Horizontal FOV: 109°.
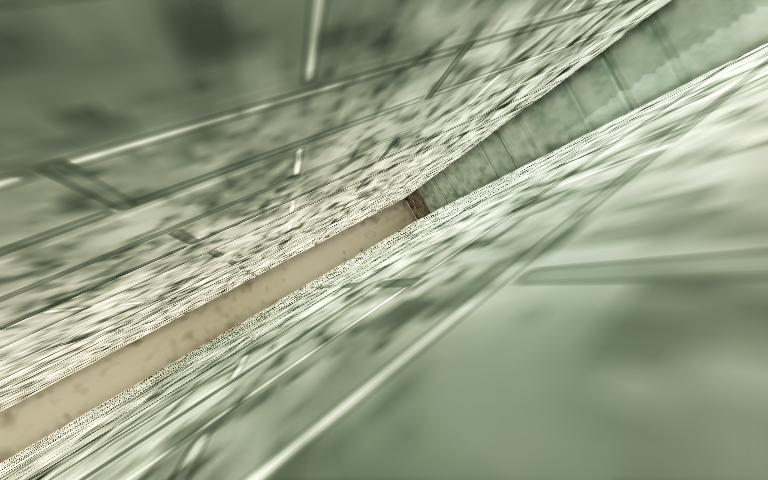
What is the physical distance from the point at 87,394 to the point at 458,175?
1.328 metres

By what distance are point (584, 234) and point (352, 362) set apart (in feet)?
0.287

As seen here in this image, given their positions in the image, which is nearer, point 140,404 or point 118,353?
point 140,404

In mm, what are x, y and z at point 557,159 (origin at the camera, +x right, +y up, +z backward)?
(245, 114, -389)

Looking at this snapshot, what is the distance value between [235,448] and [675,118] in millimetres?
317

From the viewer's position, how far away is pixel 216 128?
13.9 cm

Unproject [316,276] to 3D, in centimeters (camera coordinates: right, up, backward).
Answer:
(-27.0, -14.6, -110.3)

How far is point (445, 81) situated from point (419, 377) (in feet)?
0.818

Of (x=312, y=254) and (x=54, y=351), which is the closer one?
(x=54, y=351)

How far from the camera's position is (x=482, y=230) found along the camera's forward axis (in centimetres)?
19.0

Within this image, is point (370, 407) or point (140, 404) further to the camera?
point (140, 404)

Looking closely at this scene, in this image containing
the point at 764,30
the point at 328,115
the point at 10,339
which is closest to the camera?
the point at 328,115

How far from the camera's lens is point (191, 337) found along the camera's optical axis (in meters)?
0.930

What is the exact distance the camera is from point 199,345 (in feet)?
3.063

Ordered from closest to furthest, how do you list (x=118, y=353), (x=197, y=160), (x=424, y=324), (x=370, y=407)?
(x=370, y=407) → (x=424, y=324) → (x=197, y=160) → (x=118, y=353)

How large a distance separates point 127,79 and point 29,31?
24 millimetres

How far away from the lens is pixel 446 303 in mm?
98

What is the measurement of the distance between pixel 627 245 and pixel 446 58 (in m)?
0.188

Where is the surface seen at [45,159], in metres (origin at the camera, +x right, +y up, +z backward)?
(-0.128, 0.030, -0.104)

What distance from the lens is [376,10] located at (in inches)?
4.82

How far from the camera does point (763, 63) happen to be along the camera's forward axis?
0.220 m

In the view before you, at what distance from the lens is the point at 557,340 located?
51 millimetres

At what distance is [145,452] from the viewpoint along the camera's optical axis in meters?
0.123
